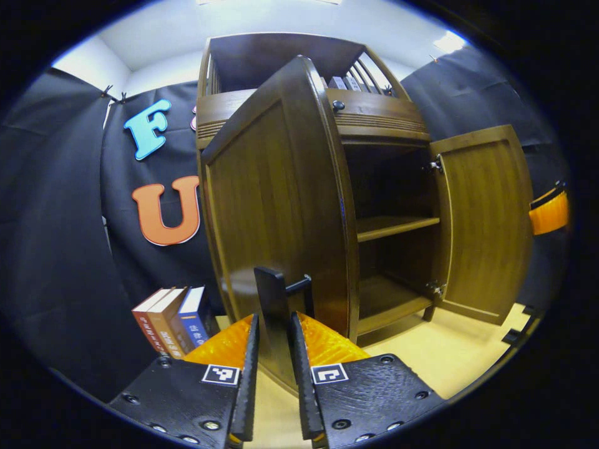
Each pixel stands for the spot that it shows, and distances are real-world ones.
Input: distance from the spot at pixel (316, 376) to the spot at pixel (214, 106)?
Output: around 16.6 in
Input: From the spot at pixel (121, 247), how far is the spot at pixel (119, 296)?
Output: around 9.1 in
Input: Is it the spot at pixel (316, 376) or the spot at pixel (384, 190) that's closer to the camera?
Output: the spot at pixel (316, 376)
